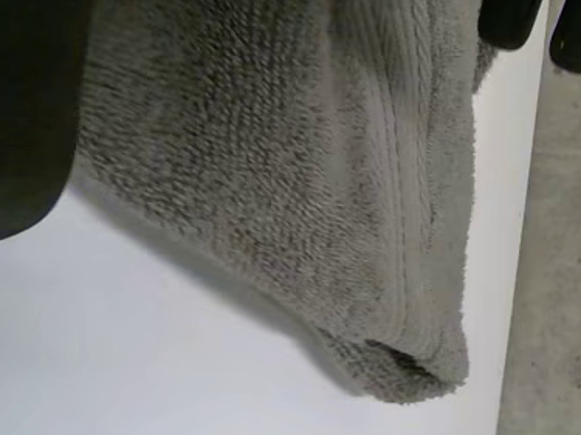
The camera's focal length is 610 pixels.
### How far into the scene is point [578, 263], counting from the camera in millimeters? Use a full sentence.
The distance between the lens and point [578, 263] is 548 millimetres.

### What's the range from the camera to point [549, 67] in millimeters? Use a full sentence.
Looking through the camera, point [549, 67] is about 612 millimetres away.

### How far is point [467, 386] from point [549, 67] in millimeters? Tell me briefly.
Straight-line distance, point [467, 386] to point [549, 67]: 340 millimetres.

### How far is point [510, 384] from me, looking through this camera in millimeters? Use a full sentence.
Point [510, 384] appears at a camera distance of 555 millimetres.

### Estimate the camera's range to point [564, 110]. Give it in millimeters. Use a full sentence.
The scene depth at point [564, 110] is 591 millimetres.

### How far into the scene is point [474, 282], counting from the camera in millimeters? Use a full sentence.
Point [474, 282] has a depth from the camera of 504 millimetres.

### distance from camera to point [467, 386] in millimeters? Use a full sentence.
Looking through the camera, point [467, 386] is about 500 millimetres away.

